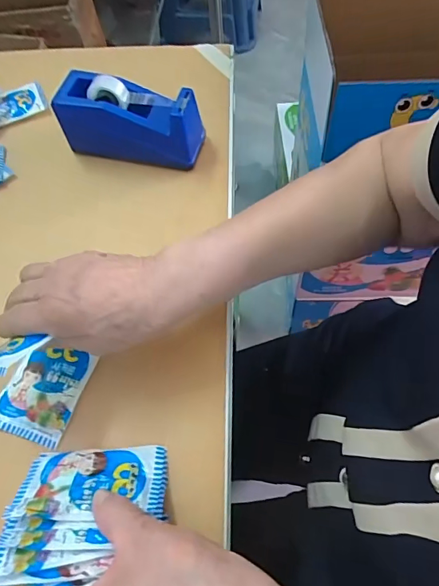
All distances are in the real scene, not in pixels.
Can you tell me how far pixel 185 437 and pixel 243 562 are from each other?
12.7 centimetres

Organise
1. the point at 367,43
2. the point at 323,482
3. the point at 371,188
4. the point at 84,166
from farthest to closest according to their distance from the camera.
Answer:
1. the point at 367,43
2. the point at 84,166
3. the point at 323,482
4. the point at 371,188

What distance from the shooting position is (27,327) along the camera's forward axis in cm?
29.8

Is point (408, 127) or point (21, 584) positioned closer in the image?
point (21, 584)

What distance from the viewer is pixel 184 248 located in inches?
12.77

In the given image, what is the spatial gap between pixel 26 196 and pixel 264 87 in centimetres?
122.4

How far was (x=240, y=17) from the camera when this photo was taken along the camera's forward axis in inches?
60.76

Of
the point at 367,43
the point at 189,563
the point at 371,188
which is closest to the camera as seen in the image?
the point at 189,563

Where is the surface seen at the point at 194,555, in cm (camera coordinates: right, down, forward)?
(-1.4, 14.9, 23.3)

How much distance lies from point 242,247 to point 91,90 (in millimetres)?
258

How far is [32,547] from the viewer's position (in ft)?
0.88

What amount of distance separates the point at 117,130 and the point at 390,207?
0.30m

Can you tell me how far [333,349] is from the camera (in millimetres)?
489

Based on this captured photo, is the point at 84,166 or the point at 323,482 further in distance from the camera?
the point at 84,166

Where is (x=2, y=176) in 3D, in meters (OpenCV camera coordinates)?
(-0.246, -0.131, 0.481)

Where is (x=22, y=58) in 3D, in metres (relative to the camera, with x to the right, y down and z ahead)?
(-0.275, -0.327, 0.597)

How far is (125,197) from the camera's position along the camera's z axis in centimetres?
48.1

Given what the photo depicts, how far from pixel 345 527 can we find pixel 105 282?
0.28 m

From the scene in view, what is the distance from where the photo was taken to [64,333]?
0.963 ft

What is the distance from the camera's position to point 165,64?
1.931 ft

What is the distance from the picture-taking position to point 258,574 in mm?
238

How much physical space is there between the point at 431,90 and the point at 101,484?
1.595 ft

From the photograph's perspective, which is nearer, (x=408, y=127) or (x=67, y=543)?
(x=67, y=543)
